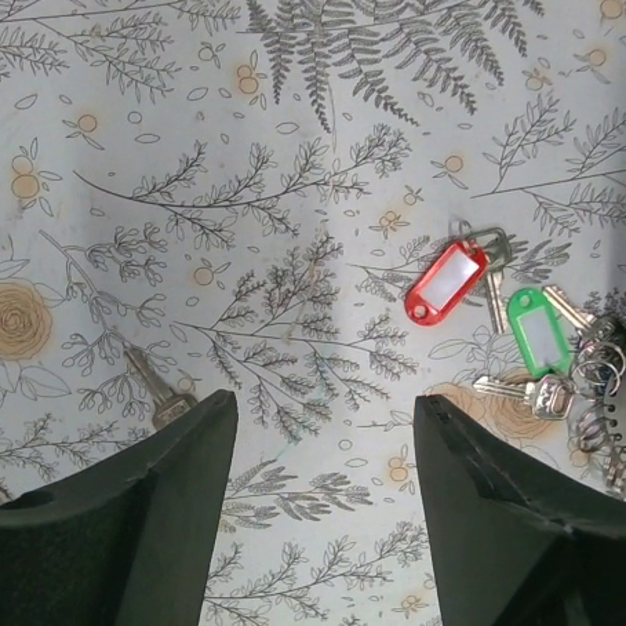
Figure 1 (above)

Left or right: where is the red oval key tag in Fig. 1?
right
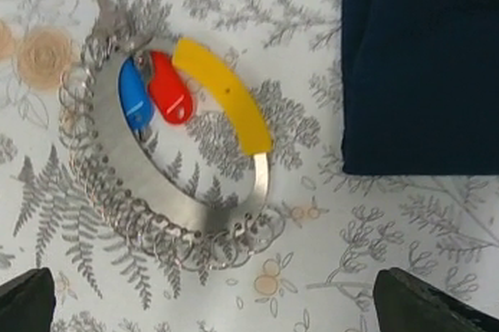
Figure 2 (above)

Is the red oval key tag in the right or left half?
left
